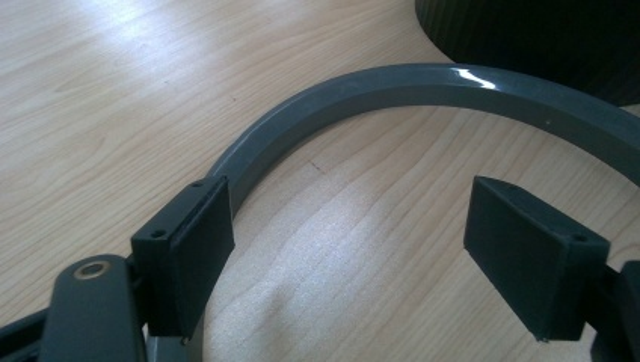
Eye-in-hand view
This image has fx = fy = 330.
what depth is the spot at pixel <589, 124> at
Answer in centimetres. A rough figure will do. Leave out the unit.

17

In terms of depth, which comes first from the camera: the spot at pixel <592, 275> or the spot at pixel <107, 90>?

spot at pixel <592, 275>

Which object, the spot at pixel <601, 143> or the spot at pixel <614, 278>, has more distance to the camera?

spot at pixel <601, 143>

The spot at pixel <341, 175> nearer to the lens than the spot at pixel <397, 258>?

No.

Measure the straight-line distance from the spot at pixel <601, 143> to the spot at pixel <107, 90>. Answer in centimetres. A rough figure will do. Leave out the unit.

30

